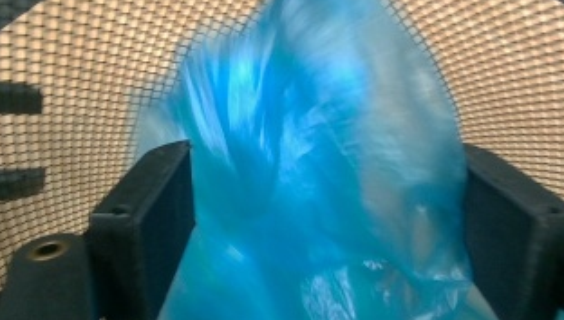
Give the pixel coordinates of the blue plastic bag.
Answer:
[306, 196]

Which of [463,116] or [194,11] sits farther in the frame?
[194,11]

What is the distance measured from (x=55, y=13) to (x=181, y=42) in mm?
140

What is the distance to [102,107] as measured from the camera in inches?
13.43

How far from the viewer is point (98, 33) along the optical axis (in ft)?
1.21

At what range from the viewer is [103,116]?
33.8 centimetres

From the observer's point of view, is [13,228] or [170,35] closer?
[13,228]

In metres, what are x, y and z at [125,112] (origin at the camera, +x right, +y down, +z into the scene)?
(-0.136, -0.041, 0.340)

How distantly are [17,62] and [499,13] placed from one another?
45.2 centimetres

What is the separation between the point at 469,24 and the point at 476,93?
7.2 cm

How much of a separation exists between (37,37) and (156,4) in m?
0.12

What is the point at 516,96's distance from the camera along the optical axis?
0.32 metres

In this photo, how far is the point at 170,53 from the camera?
0.36 meters

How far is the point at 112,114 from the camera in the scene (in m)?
0.34

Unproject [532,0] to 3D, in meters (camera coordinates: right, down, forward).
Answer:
(0.231, -0.147, 0.354)

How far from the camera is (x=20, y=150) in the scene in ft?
1.09

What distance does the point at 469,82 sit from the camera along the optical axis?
328 millimetres
